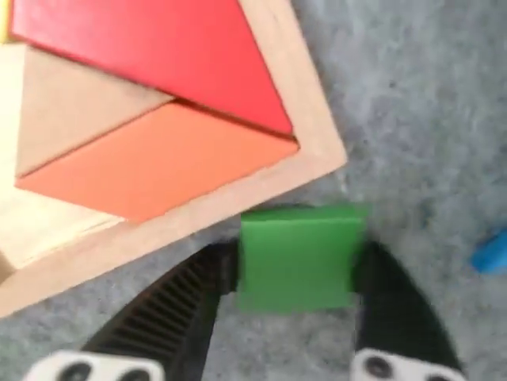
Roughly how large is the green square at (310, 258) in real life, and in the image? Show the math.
Physical span ≈ 3.4 cm
Endpoints: (240, 258), (353, 258)
Span in pixels = 353 − 240 = 113 px
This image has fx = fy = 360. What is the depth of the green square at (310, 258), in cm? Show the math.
Depth = focal length × physical span / span in pixels = 360 × 3.4 / 113 = 10.8 cm
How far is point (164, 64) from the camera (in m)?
0.084
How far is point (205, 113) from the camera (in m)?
0.089
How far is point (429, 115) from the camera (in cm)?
9.9
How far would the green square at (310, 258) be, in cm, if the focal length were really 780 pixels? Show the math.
Depth = focal length × physical span / span in pixels = 780 × 3.4 / 113 = 23.5 cm
